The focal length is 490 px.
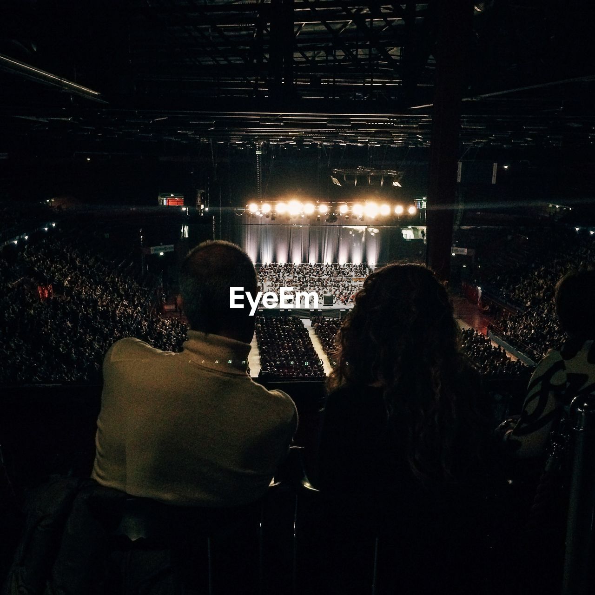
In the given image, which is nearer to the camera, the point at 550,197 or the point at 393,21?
the point at 393,21

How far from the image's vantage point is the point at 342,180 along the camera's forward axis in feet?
65.4

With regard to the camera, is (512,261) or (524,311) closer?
(524,311)

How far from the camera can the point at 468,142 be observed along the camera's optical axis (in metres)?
13.3

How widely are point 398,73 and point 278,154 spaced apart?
13664 mm

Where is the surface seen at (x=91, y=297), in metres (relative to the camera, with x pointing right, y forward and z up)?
(-6.11, 14.59, -0.01)

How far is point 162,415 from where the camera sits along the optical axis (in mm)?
1227

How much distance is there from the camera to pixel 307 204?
672 inches

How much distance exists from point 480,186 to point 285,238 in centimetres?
1067

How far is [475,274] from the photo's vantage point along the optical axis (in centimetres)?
2069

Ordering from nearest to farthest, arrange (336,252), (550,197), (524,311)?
(524,311) < (550,197) < (336,252)

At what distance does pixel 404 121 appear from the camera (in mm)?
7746

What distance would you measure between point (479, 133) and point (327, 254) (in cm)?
1711

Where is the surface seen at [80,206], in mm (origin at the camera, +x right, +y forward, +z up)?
(-8141, 18406, 3404)

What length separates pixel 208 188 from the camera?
20984 millimetres

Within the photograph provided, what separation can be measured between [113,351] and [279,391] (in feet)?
1.57

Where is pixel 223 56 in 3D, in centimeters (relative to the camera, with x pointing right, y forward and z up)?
(-108, 716, 350)

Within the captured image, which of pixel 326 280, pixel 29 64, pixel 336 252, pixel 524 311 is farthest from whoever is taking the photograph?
pixel 336 252

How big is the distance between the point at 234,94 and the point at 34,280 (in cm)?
951

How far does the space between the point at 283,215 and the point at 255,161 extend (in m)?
2.60

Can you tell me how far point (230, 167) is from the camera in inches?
840

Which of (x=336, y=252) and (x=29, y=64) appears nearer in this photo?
(x=29, y=64)

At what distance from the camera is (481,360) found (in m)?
11.1
